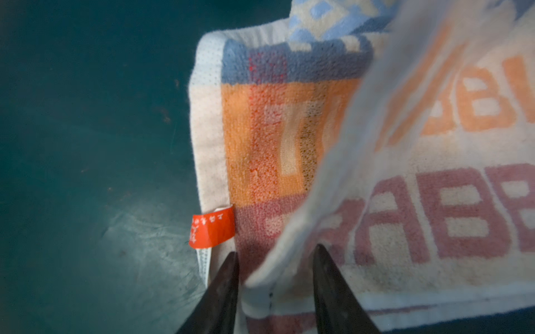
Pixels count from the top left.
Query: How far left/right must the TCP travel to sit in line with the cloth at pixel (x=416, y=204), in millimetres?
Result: 85 right
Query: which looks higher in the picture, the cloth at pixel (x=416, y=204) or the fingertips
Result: the cloth at pixel (x=416, y=204)
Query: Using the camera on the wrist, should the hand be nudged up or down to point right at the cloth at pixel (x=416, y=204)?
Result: up
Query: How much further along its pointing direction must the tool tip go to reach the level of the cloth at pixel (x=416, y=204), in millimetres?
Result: 20
